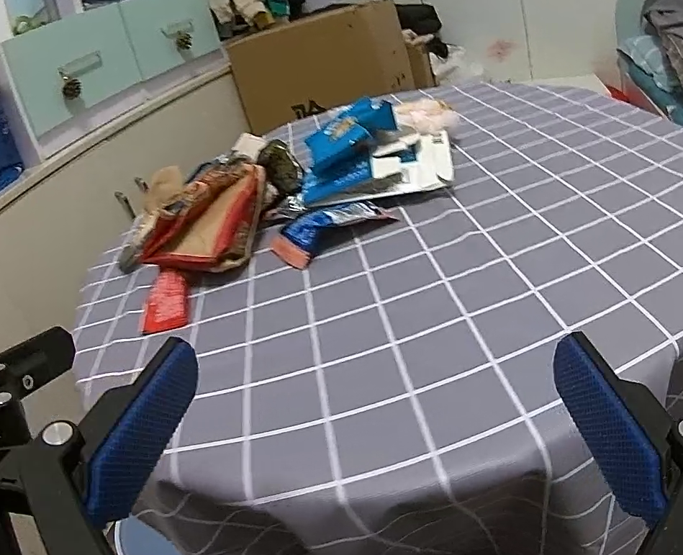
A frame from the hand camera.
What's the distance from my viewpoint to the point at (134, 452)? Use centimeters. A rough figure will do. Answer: 8 cm
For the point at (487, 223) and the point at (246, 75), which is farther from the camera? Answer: the point at (246, 75)
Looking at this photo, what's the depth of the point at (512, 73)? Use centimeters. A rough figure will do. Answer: 156 cm
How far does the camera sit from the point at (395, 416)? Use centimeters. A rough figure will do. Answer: 18 cm
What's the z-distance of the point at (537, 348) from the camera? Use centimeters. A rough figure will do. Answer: 19 cm
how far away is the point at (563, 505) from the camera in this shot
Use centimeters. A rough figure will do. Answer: 16 cm
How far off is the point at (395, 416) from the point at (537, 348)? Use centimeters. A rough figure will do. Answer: 7 cm
